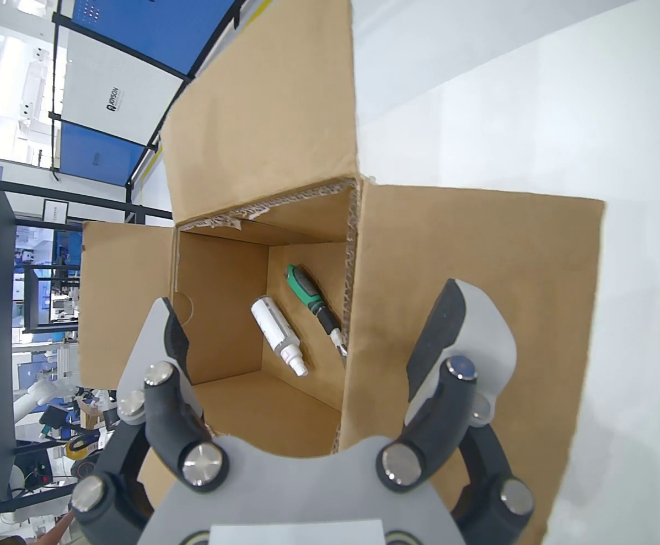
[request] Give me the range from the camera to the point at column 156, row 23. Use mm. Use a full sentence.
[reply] Relative to the camera, the point at column 156, row 23 sits at a depth of 1837 millimeters.
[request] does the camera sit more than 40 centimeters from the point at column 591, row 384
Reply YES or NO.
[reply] NO
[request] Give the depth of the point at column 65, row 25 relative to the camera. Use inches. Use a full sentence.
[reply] The point at column 65, row 25 lies at roughly 66.0 inches from the camera.
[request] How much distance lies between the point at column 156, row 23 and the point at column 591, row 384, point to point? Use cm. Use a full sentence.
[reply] As the crow flies, the point at column 156, row 23 to the point at column 591, row 384 is 298.1 centimeters.
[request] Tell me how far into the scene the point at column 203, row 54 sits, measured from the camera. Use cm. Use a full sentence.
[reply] From the viewpoint of this photo, the point at column 203, row 54 is 216.0 centimeters away.
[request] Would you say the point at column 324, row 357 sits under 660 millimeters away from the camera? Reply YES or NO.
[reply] YES
